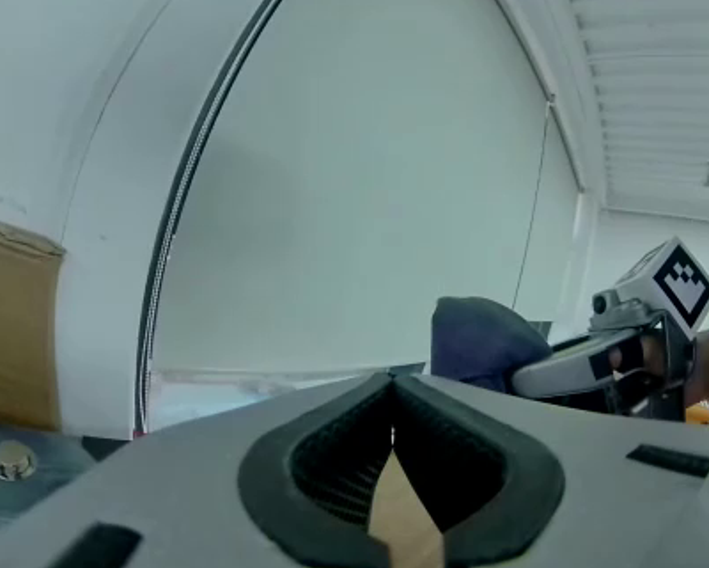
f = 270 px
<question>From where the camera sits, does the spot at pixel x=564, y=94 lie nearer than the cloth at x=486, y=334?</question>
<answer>No.</answer>
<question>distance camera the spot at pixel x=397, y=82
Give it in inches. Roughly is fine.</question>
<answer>26</answer>
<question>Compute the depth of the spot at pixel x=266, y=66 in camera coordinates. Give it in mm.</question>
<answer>451</answer>
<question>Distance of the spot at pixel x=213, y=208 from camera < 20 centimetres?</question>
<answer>No.</answer>
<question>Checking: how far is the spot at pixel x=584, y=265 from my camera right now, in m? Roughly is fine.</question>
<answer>2.54</answer>
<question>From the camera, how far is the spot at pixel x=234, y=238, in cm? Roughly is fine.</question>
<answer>52</answer>
